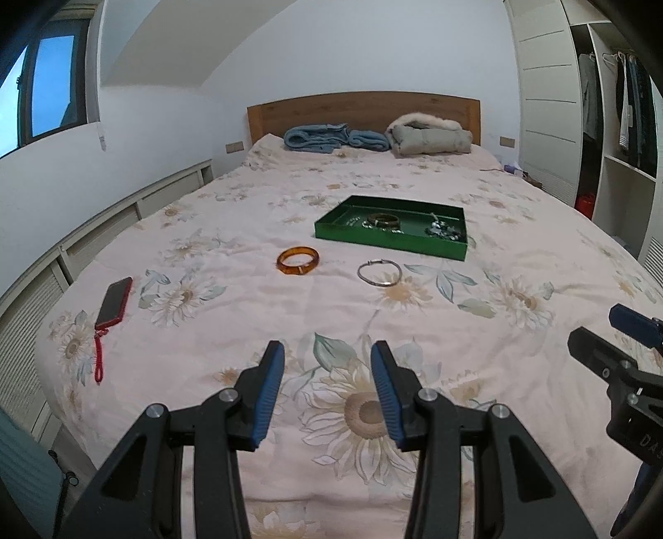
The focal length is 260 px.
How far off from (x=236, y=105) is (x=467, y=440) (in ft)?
7.761

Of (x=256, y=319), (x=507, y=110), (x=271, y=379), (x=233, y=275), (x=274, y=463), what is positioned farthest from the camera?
(x=507, y=110)

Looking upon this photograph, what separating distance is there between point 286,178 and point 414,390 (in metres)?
1.176

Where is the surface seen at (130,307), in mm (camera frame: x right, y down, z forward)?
(-392, 55, 391)

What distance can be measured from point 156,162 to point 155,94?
53.0 centimetres

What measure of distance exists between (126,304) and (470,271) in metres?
0.657

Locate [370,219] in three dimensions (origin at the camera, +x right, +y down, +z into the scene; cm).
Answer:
(9.2, -13.0, 54.4)

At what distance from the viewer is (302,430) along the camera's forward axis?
20.9 cm

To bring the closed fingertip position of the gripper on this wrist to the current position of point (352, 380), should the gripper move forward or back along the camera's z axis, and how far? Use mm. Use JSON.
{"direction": "forward", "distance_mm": 115}

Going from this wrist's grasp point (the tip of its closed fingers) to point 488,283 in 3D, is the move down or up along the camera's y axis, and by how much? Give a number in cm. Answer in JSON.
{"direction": "up", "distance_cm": 2.7}

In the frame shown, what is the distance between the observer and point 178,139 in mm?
1480

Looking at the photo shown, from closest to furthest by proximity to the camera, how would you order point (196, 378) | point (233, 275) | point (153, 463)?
point (153, 463), point (196, 378), point (233, 275)

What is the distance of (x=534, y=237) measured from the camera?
0.453 metres

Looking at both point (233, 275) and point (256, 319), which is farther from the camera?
point (233, 275)

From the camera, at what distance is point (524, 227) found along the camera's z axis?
0.497 m

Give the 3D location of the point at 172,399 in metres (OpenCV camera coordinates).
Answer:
(-0.186, 0.143, 0.237)

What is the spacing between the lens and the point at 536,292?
1.018 feet

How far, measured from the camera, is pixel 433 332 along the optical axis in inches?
11.19

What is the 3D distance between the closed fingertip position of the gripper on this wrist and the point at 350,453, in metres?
0.131

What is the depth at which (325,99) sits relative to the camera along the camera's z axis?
1593mm

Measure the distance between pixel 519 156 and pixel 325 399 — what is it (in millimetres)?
2534

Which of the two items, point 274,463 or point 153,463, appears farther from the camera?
point 274,463

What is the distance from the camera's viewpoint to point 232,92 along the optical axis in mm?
1609

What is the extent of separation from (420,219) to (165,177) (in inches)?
68.41

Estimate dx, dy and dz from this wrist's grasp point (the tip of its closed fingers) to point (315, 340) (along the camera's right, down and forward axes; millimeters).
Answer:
(-16, 38, 168)

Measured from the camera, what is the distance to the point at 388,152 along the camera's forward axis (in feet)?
4.776
